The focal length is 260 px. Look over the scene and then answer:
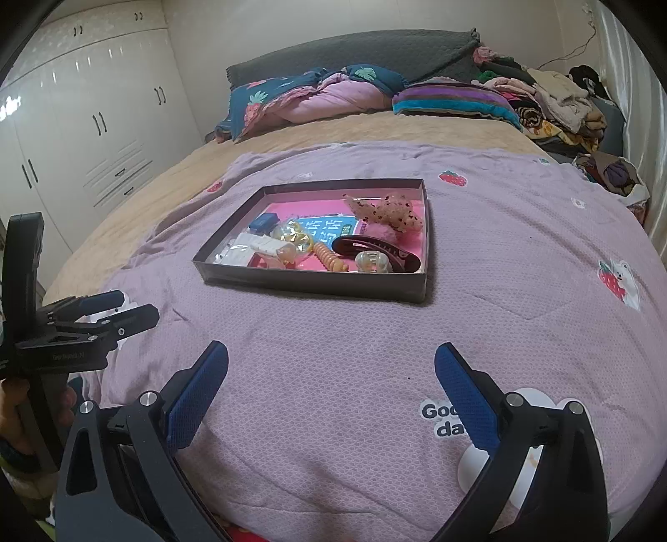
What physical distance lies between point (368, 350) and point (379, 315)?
0.039 m

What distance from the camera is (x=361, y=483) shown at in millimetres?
141

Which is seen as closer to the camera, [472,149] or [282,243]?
[282,243]

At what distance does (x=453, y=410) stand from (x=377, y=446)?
67mm

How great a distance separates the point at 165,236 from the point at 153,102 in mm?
2506

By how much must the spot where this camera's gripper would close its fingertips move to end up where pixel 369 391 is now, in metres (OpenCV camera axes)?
(0.031, 0.061, 0.066)

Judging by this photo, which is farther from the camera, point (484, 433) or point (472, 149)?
point (472, 149)

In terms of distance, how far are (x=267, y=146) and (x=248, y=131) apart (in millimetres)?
463

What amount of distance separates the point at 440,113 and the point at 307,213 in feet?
3.213

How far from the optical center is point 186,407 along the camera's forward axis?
6.8 cm

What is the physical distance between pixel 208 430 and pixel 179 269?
0.290 meters

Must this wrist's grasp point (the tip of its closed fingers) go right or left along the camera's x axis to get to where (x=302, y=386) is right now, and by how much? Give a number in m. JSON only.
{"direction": "left", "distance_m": 0.026}

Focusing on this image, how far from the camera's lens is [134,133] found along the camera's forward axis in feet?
5.278

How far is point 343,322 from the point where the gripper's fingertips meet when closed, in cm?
12.2

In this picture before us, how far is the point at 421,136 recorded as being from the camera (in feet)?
2.304

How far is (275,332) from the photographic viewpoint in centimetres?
25.7

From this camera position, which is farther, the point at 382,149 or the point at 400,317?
the point at 382,149

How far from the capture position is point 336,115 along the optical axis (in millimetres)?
1175

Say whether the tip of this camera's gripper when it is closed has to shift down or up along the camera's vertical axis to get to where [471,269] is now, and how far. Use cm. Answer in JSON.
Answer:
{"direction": "up", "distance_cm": 4.1}

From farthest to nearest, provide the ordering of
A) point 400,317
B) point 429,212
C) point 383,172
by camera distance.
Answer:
1. point 383,172
2. point 429,212
3. point 400,317

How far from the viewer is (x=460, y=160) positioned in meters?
0.496

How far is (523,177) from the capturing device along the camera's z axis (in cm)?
40.3

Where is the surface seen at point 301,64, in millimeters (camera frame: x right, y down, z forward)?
(-242, -1717, 1570)

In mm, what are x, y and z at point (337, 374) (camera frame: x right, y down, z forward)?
(5, 88, 212)

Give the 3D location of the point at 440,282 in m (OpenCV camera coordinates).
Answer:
(0.119, 0.009, 0.262)

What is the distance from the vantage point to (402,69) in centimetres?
141.3

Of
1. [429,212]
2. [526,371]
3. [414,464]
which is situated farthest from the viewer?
[429,212]
